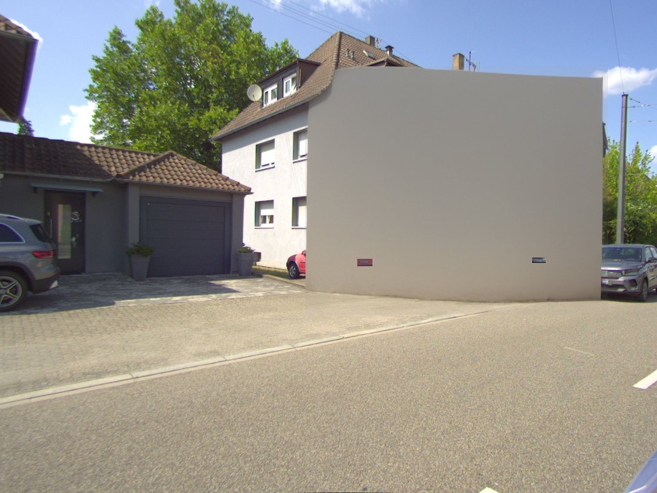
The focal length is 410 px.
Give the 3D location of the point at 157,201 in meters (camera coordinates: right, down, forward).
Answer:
(-5.27, -1.34, 12.86)

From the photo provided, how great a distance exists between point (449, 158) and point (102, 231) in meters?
15.4

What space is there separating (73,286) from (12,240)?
315cm

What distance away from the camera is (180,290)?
34.6 ft

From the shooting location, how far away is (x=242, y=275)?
14.0 meters

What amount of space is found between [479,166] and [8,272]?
69.0 feet

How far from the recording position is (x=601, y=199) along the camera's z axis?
29.1 meters

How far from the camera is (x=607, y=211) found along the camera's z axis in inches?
1138

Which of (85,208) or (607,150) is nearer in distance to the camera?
(85,208)

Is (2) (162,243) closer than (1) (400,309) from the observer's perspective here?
No

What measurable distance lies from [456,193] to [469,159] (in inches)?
83.4

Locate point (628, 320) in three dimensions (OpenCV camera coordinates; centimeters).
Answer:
(599, 143, 789)

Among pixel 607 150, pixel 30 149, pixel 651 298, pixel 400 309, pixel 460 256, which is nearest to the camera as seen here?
pixel 400 309

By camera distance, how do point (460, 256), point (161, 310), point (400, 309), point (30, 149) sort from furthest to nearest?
point (460, 256) → point (30, 149) → point (400, 309) → point (161, 310)

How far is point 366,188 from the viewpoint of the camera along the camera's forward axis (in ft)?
55.1

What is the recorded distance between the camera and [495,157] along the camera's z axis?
2271 centimetres

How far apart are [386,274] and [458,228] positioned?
732 cm

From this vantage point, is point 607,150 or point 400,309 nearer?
point 400,309

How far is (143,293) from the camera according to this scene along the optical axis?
32.7 ft

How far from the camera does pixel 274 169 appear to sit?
19.1 m

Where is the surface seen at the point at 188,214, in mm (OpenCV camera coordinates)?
(-4545, -1006, 13516)

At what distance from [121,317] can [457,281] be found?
10670 mm

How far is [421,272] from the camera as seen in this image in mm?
16803
